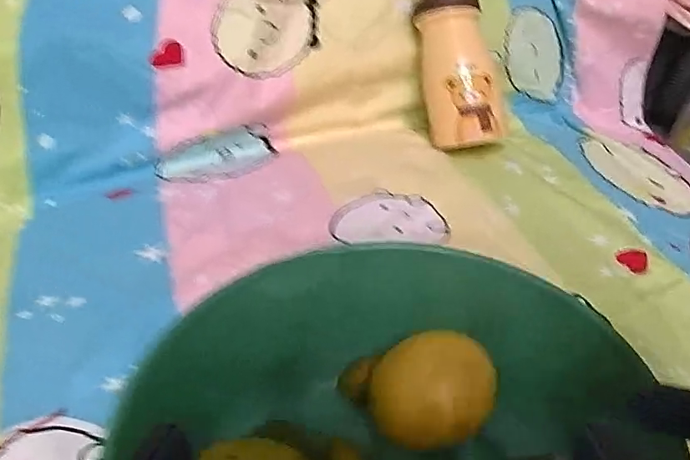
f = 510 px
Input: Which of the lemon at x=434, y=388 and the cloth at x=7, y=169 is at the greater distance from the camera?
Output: the cloth
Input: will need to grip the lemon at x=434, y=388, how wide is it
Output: 2.2 inches
